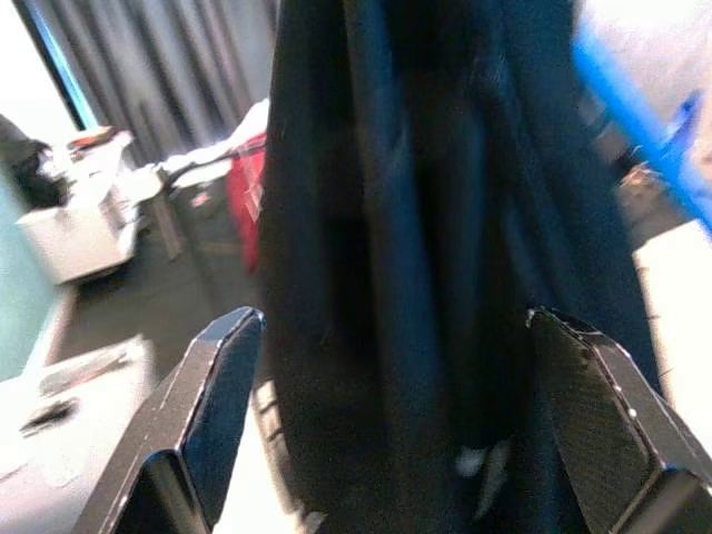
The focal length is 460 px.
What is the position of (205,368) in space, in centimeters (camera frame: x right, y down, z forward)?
(-2.8, 1.8, 8.1)

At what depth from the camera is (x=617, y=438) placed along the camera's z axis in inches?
2.87

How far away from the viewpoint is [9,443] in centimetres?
94.1

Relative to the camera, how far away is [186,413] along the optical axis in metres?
0.072

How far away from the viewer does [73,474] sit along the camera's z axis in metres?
0.878

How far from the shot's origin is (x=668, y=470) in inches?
2.52

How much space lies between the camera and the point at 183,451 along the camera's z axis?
67 millimetres

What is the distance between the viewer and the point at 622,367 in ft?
0.258

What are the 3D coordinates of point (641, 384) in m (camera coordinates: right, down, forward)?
(0.047, 0.020, 0.075)

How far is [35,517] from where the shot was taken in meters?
0.834

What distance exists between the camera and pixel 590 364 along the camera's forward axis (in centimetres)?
8.3
